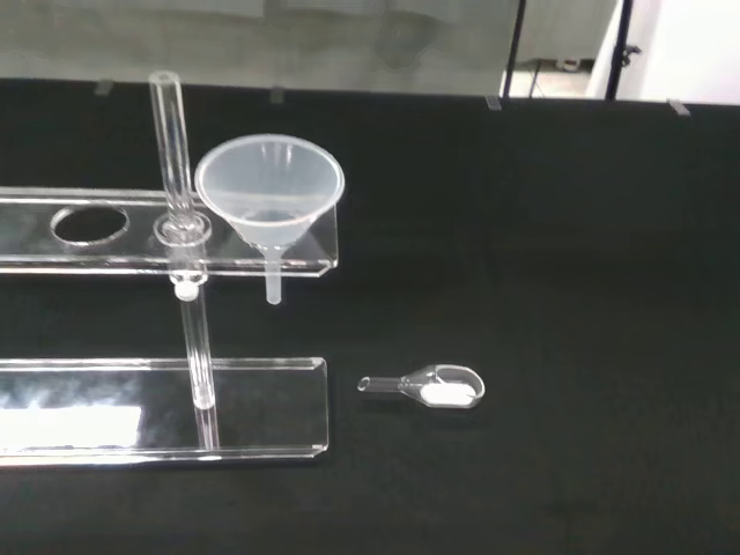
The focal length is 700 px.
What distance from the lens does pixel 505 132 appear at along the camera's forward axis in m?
0.966

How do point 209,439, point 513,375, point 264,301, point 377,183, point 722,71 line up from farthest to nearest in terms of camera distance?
point 722,71, point 377,183, point 264,301, point 513,375, point 209,439

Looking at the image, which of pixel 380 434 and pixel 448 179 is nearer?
pixel 380 434

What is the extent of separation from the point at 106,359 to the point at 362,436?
0.747 feet

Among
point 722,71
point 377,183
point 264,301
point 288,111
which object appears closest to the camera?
point 264,301

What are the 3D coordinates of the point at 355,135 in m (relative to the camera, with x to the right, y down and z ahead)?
(-0.023, -0.187, 0.924)

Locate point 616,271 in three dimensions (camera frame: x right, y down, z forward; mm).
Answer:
(258, -8, 753)

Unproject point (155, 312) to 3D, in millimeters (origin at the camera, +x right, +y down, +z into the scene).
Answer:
(-199, 31, 649)

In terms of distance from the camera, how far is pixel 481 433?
57.6cm

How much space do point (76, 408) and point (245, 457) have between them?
141mm

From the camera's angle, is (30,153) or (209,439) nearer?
(209,439)

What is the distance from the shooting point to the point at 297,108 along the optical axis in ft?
3.172

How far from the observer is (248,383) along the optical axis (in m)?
0.594

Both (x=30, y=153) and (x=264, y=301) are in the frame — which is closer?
(x=264, y=301)

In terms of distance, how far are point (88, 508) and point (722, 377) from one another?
54.1 centimetres

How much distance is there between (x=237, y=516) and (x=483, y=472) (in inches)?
7.40

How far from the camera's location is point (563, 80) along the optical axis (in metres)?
2.385

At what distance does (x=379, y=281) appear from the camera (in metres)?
0.708

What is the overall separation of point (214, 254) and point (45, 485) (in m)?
0.223

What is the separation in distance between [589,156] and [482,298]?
342 mm

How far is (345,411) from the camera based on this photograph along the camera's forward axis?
0.582 meters

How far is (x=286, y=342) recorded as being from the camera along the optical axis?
2.083 ft

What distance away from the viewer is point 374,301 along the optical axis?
685 millimetres
